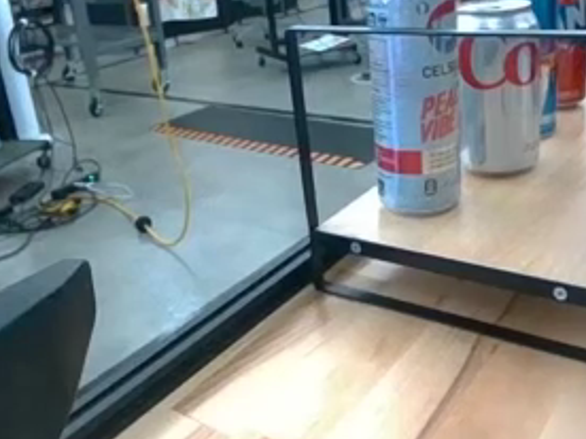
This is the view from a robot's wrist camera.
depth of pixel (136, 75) I'd estimate 500.4cm.
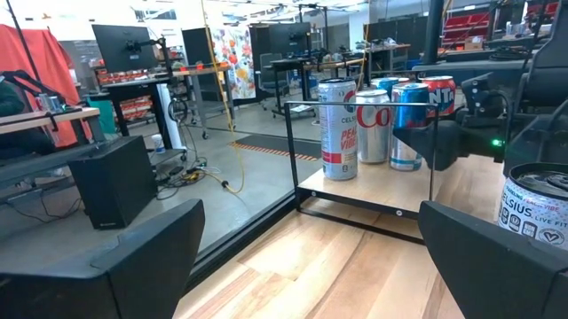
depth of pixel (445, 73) I'd estimate 82.3cm.
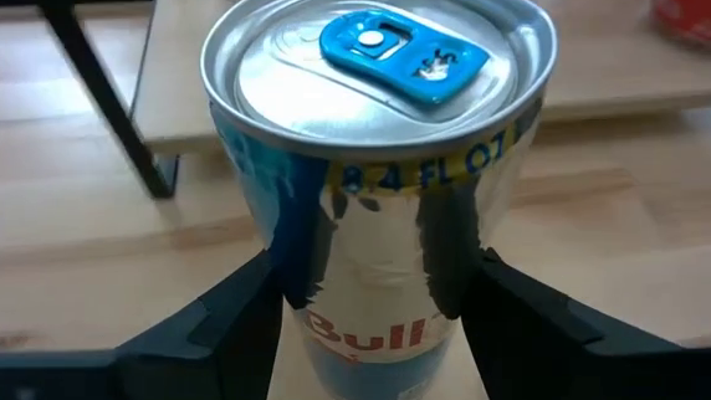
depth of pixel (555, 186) I'd estimate 24.0cm.
